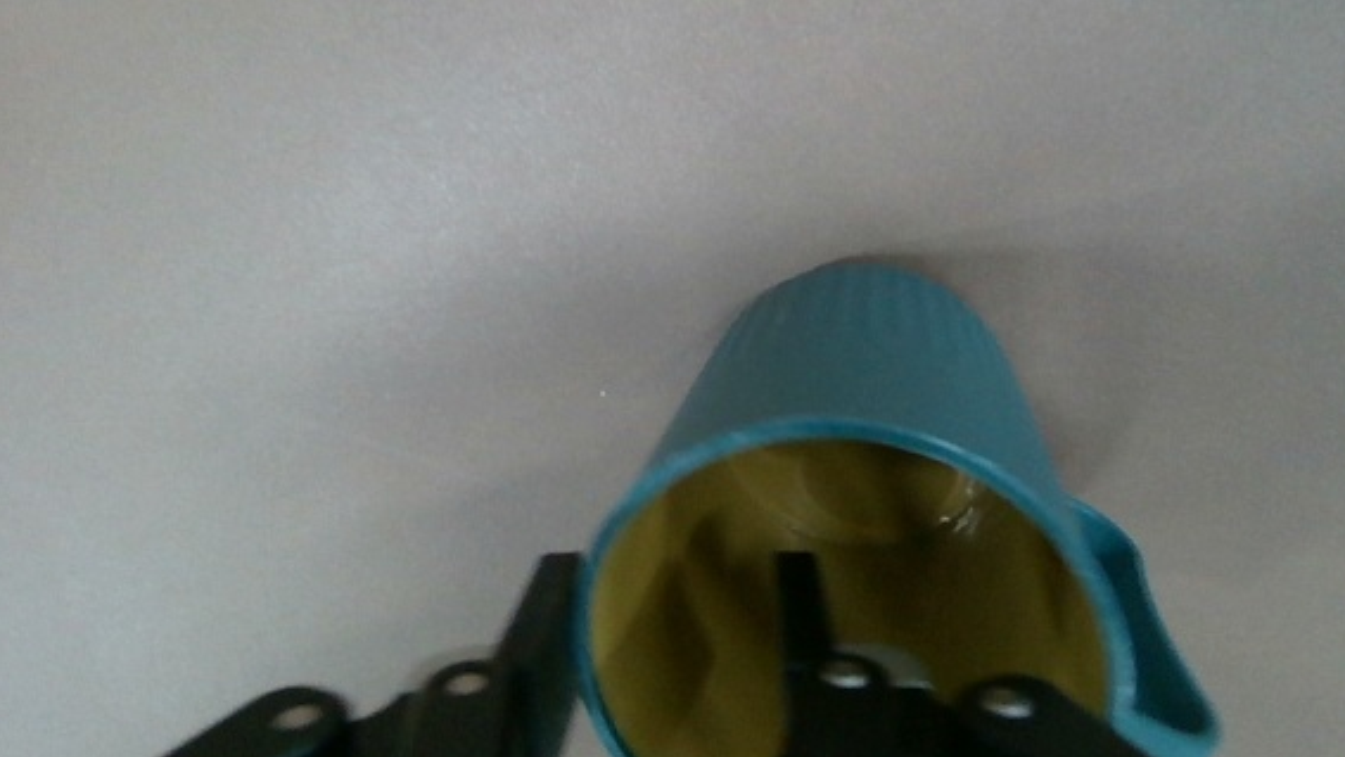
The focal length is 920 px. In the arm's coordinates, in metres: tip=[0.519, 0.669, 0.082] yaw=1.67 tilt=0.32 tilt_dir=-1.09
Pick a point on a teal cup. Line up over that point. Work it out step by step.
Teal cup: pixel (859, 380)
Going straight down, the gripper lands at: (676, 601)
Error right in the image ≈ 0.032 m
Error up in the image ≈ 0.046 m
Image right, in the arm's axes = (cos(yaw), sin(yaw)) = (cos(1.67), sin(1.67)) = (-0.099, 0.995)
Image up, in the arm's axes = (-sin(yaw), cos(yaw)) = (-0.995, -0.099)
Move = error right · image right + error up · image up = 0.032 · (-0.099, 0.995) + 0.046 · (-0.995, -0.099) = (-0.049, 0.027) m
Target = tip + move = (0.519, 0.669) + (-0.049, 0.027) = (0.470, 0.696) m
Distance to move = √((-0.049)² + 0.027²) = 0.056 m
Lined up before moving (within 0.02 m)? 0.056 ≥ 0.02, so no
